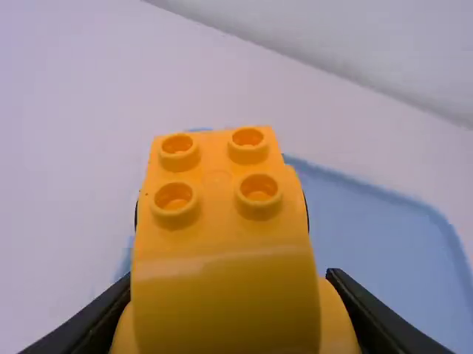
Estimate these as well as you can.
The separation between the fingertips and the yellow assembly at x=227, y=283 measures 44 millimeters.
